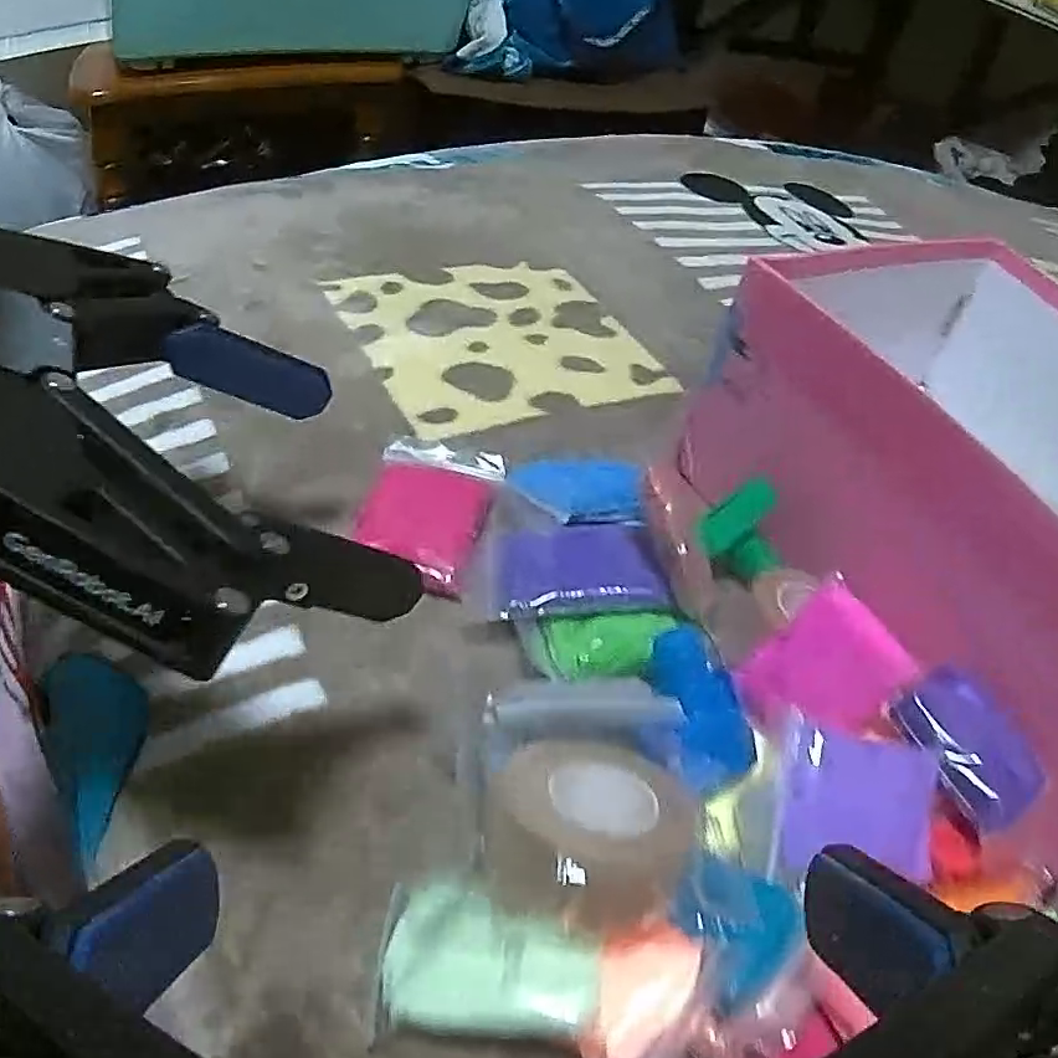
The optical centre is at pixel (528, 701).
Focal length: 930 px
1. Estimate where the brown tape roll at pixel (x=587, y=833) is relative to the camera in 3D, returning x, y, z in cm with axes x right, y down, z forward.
(1.8, 4.5, 21.2)
